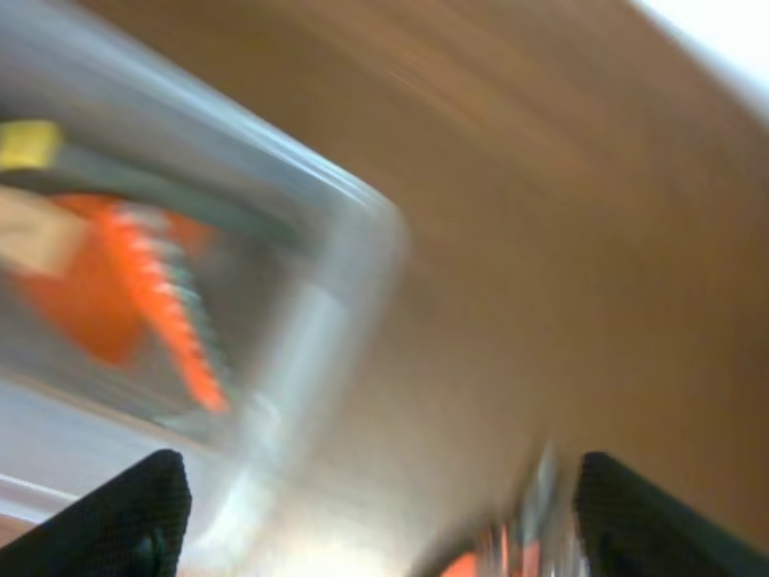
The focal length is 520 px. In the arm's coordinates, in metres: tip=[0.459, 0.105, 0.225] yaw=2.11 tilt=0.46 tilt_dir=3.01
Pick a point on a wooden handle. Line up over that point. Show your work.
Wooden handle: at (16, 226)
Spot straight below the gripper: (268, 318)
Offset right in the image ≈ -0.128 m
Offset up in the image ≈ 0.053 m
Image right, in the arm's axes = (cos(yaw), sin(yaw)) = (cos(2.11), sin(2.11)) = (-0.513, 0.858)
Image up, in the arm's axes = (-sin(yaw), cos(yaw)) = (-0.858, -0.513)
Move = offset right * image right + offset up * image up = -0.128 * (-0.513, 0.858) + 0.053 * (-0.858, -0.513) = (0.020, -0.137) m
Target = tip + move = (0.459, 0.105) + (0.020, -0.137) = (0.479, -0.032) m
Distance to move = sqrt(0.020^2 + (-0.137)^2) = 0.138 m
Lined up already (within 0.02 m)? 0.138 >= 0.02, so no
